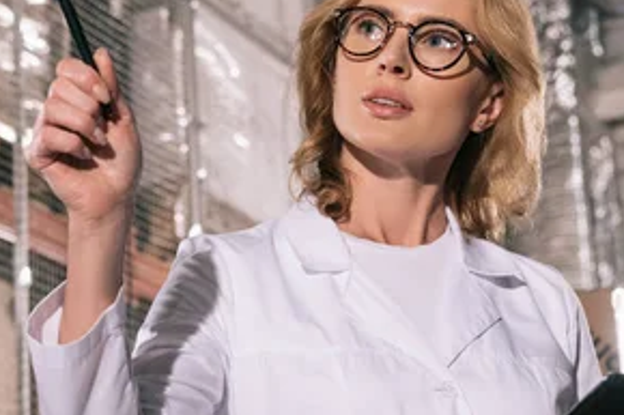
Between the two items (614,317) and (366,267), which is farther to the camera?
(614,317)

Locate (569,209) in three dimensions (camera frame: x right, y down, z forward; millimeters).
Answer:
(1111, 9, 7107)

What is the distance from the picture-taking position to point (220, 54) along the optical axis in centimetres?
560

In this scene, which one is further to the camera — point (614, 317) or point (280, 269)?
point (614, 317)

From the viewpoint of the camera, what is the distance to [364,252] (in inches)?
68.9

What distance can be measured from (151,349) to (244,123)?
4.12m

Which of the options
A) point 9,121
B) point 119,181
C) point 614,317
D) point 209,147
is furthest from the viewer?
point 209,147

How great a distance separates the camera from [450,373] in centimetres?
163

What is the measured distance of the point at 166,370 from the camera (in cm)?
157

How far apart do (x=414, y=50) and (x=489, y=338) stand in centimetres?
35

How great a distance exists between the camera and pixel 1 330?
4.51m

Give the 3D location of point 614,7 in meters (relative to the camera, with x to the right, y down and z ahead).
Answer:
(1.40, -0.93, 7.62)

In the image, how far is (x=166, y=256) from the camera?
17.0ft

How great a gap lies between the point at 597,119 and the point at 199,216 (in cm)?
282

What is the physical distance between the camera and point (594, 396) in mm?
1415

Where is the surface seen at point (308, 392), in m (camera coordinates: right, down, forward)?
(0.00, 0.18, 1.56)

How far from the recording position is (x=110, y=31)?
5034mm

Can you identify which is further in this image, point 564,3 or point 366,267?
point 564,3

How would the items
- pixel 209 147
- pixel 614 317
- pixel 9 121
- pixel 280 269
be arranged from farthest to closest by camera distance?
pixel 209 147 → pixel 9 121 → pixel 614 317 → pixel 280 269

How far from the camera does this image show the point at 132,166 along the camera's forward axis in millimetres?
1420

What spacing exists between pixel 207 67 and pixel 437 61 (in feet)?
12.0

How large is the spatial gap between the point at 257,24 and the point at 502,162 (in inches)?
153

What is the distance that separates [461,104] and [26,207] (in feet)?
9.05
